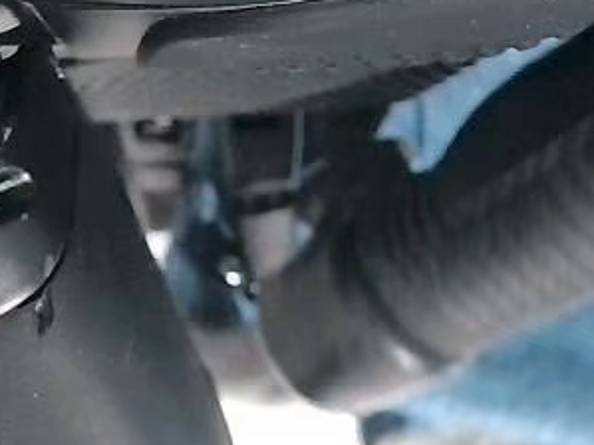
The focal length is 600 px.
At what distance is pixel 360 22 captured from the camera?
2.84 inches

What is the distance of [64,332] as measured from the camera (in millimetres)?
64

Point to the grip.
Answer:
(575, 213)

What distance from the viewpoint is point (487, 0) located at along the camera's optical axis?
70 millimetres

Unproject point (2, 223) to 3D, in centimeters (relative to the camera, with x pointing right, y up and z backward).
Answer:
(-3.1, 0.0, -5.9)

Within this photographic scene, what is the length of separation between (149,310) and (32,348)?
1.6cm

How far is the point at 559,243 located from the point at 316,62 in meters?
0.087

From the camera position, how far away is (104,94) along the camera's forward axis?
0.261 ft

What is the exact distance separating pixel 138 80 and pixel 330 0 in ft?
0.084

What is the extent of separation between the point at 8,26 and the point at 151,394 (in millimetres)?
46

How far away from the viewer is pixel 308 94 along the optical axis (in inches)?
3.50

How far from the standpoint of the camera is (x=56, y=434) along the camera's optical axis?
0.066 meters

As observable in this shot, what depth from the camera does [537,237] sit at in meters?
0.144

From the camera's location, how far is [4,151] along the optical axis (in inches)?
2.34

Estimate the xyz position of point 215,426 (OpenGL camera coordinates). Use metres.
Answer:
(-0.012, -0.030, -0.085)
